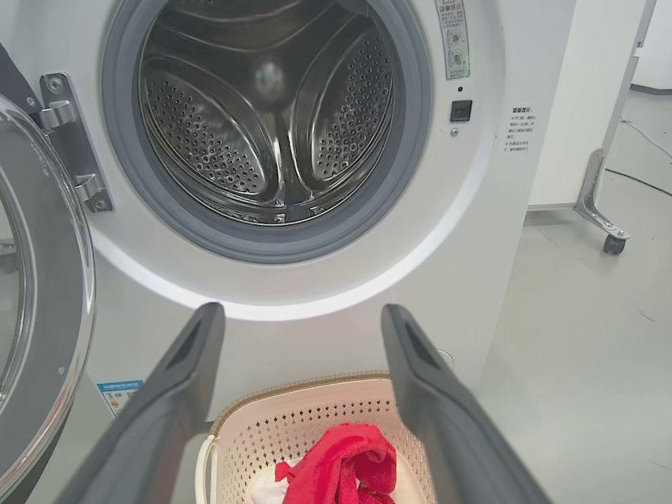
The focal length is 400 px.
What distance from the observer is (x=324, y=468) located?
40.8 centimetres

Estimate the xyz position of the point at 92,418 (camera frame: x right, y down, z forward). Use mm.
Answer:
(-390, 268, 607)

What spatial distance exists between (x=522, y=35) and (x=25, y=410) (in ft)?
1.692

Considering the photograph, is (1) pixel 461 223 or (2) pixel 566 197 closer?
(1) pixel 461 223

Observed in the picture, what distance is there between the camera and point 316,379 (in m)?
0.567

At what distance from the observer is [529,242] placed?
3.619 ft

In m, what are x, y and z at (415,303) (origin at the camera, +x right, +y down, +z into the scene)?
(0.101, 0.068, 0.519)

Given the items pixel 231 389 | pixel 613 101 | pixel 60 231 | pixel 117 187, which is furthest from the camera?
pixel 613 101

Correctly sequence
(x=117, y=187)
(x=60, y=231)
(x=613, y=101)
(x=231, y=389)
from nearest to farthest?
1. (x=60, y=231)
2. (x=117, y=187)
3. (x=231, y=389)
4. (x=613, y=101)

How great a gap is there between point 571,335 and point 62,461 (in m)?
0.906

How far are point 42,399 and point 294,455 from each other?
343 millimetres

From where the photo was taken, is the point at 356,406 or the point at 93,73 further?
the point at 356,406

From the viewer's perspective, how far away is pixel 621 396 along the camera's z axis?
67.1cm

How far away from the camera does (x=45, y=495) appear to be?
505 mm

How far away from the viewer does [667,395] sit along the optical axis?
673 millimetres

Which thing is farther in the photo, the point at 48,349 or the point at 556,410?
the point at 556,410

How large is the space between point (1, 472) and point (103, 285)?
24.2cm

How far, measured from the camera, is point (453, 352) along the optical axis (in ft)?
1.909

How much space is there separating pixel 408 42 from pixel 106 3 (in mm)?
267

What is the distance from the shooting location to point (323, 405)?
0.528m

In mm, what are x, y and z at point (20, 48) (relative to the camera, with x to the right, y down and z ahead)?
(-272, -176, 315)

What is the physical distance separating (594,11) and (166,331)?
1.074 meters

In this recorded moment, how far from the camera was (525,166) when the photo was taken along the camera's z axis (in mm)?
440
